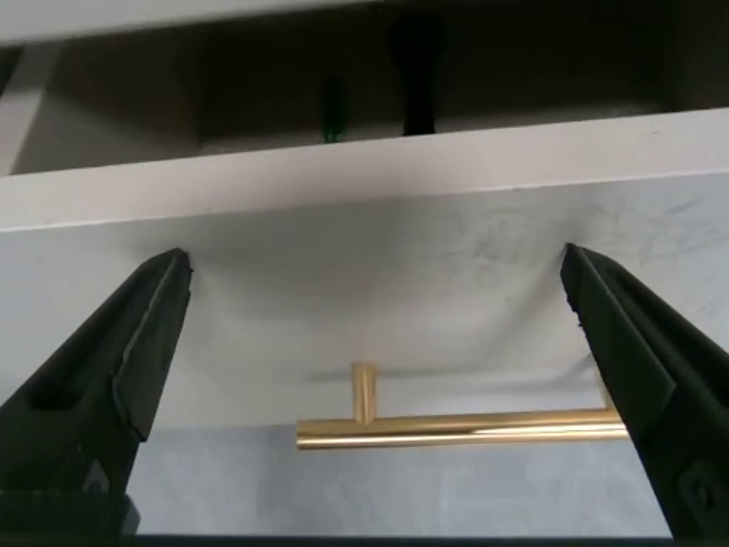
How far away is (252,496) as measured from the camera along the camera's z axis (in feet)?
2.070

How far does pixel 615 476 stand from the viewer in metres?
0.607

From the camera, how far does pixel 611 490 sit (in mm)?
601

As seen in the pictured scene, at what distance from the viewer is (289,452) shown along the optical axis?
2.137 feet

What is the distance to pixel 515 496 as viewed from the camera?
23.89 inches

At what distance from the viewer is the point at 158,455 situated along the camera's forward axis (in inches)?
25.98

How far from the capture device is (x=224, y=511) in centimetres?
62.5

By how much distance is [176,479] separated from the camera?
0.648 m
